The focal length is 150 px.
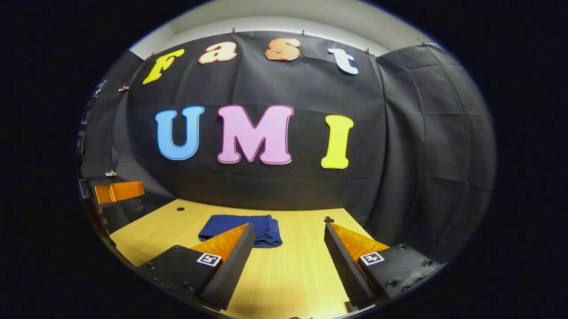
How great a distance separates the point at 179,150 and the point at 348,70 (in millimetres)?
1154

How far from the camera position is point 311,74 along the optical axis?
2.096 ft

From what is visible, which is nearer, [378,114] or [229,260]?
[229,260]

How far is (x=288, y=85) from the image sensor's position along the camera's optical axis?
0.632 meters

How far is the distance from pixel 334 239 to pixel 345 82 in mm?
901

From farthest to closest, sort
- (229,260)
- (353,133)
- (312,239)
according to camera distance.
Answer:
(353,133) → (312,239) → (229,260)

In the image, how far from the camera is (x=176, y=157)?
2.001 ft

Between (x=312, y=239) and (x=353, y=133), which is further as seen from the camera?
(x=353, y=133)

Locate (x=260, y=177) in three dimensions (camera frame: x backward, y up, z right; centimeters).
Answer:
(-68.1, -7.8, -12.0)

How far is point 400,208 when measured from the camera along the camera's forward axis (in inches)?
23.37

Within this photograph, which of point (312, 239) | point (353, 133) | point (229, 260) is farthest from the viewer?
point (353, 133)

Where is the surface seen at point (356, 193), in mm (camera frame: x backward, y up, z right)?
(-747, -205, 427)

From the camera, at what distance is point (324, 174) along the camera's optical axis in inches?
27.55

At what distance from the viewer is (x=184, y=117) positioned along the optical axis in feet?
1.918

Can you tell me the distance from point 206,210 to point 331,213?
0.711m

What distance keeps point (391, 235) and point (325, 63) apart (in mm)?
1293

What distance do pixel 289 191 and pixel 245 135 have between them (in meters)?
0.380

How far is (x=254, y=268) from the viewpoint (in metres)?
0.325

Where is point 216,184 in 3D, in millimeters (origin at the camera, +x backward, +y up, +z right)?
(-685, -133, -362)

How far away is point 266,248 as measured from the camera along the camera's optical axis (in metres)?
0.439

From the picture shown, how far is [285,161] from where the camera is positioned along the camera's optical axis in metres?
0.664

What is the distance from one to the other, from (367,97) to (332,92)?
25.9 centimetres
